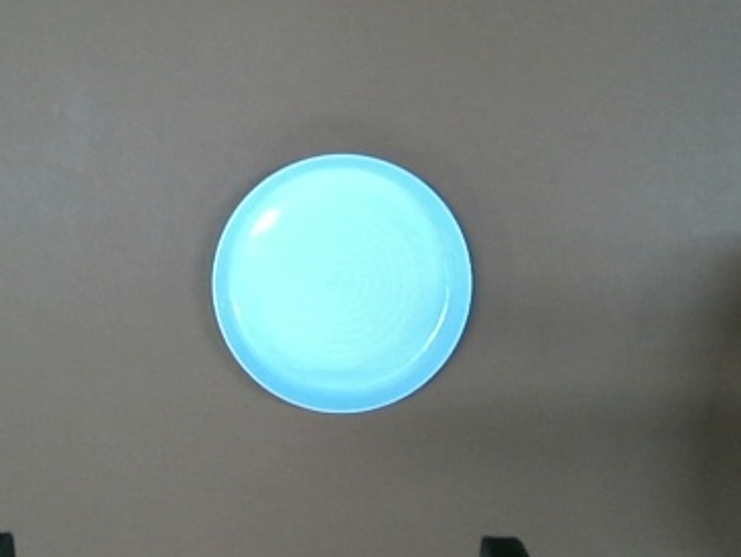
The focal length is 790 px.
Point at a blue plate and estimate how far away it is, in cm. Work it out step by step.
Location: (342, 263)
Opposite edges: (214, 283), (472, 283)
Size in the image = 472 − 214 = 258 px
Physical size ≈ 18.5 cm
Depth = focal length × physical size / size in the image = 790 × 18.5 / 258 = 56.6 cm
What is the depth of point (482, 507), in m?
0.586
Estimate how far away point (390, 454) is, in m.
0.586
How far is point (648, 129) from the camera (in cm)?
57.0
